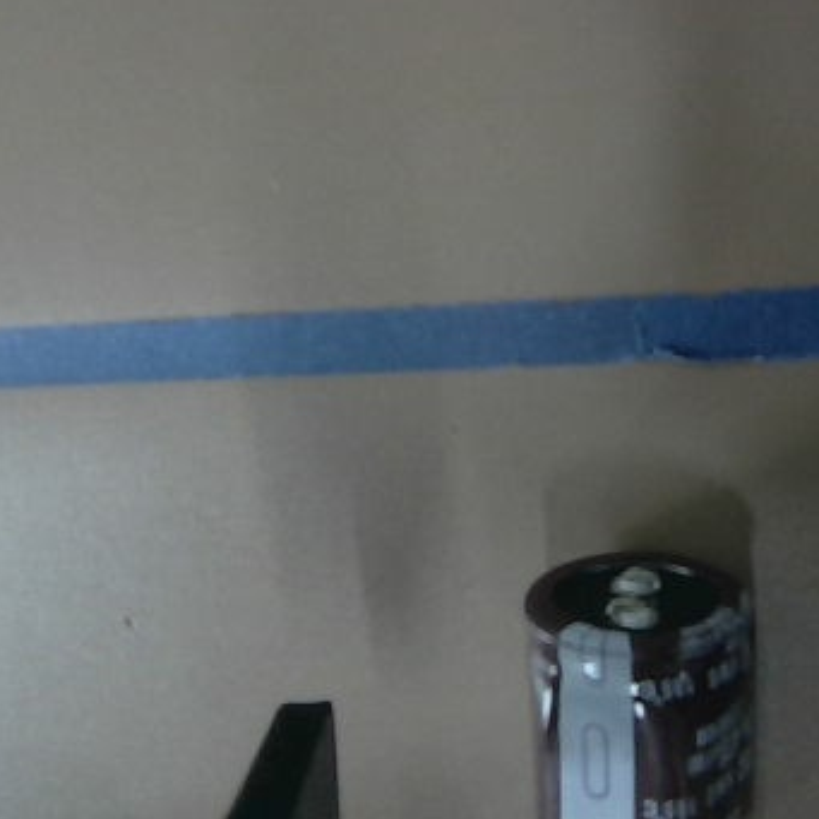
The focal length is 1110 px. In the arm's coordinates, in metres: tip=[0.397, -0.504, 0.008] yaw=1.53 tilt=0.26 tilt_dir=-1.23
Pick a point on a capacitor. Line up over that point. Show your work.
Capacitor: at (640, 637)
Where the gripper would land: (611, 741)
Error right in the image ~ 0.007 m
Error up in the image ~ 0.025 m
Image right, in the arm's axes = (cos(yaw), sin(yaw)) = (cos(1.53), sin(1.53)) = (0.041, 0.999)
Image up, in the arm's axes = (-sin(yaw), cos(yaw)) = (-0.999, 0.041)
Move = error right * image right + error up * image up = 0.007 * (0.041, 0.999) + 0.025 * (-0.999, 0.041) = (-0.025, 0.008) m
Goal = tip + move = (0.397, -0.504) + (-0.025, 0.008) = (0.372, -0.496) m
Length of the move = sqrt((-0.025)**2 + 0.008**2) = 0.026 m
Lined up before the move (within 0.02 m)? 0.026 >= 0.02, so no
